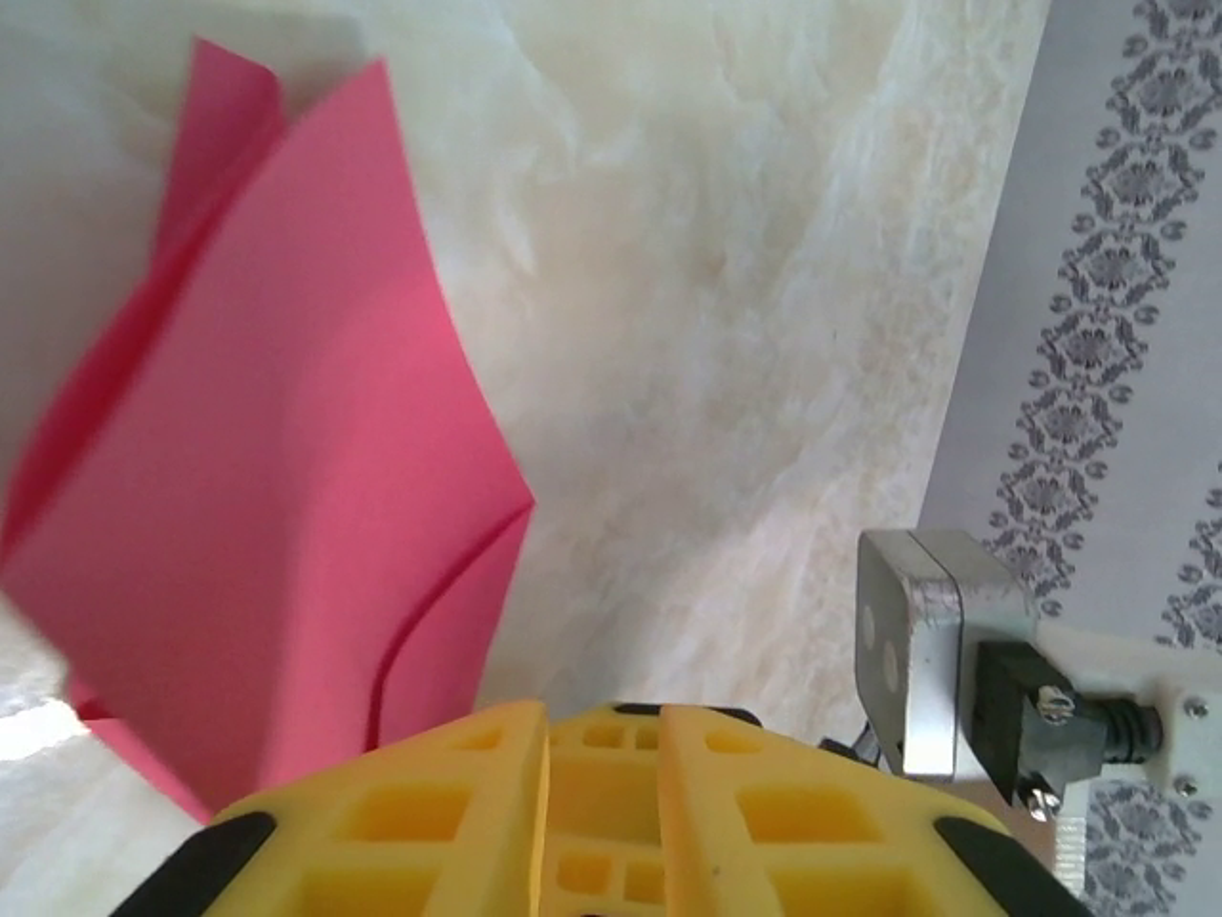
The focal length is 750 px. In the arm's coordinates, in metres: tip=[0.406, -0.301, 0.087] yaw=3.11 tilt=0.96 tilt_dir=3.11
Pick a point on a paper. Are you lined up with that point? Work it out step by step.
Paper: pixel (270, 497)
Spot straight below the gripper: (281, 563)
Gap right in the image: about 0.000 m
Gap up in the image: about 0.012 m
Image right, in the arm's axes = (cos(yaw), sin(yaw)) = (cos(3.11), sin(3.11)) = (-1.000, 0.032)
Image up, in the arm's axes = (-sin(yaw), cos(yaw)) = (-0.032, -1.000)
Move = gap right * image right + gap up * image up = 0.000 * (-1.000, 0.032) + 0.012 * (-0.032, -1.000) = (0.000, -0.012) m
Goal = tip + move = (0.406, -0.301) + (0.000, -0.012) = (0.406, -0.313) m
Length of the move = sqrt(0.000^2 + (-0.012)^2) = 0.012 m
Lined up (within 0.02 m)? 0.012 < 0.02, so yes
